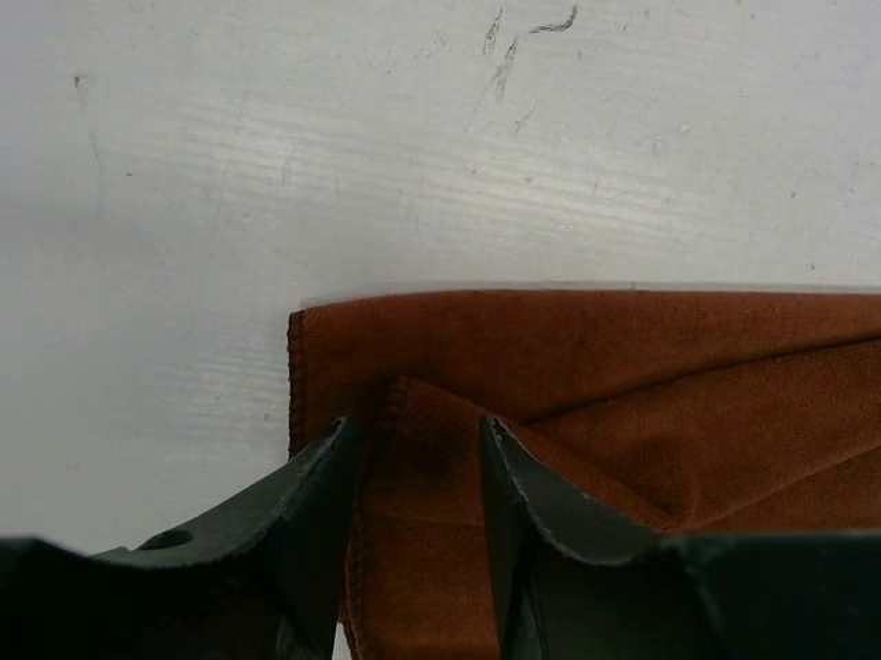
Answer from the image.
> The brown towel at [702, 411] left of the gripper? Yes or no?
no
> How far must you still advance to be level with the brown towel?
26 mm
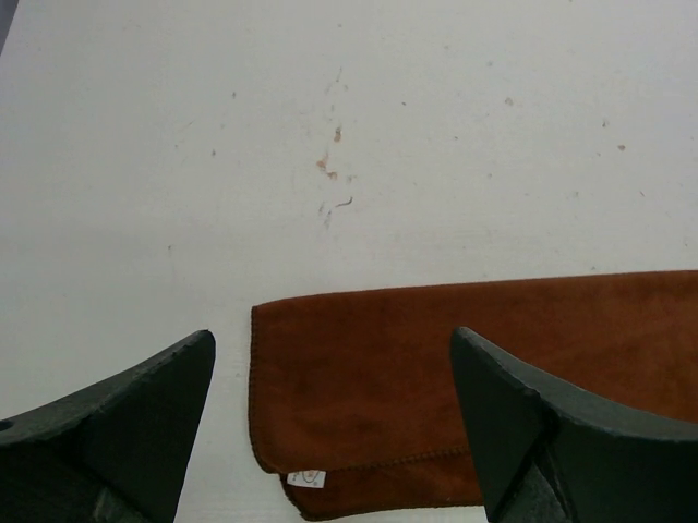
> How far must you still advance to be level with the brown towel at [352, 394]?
49 mm
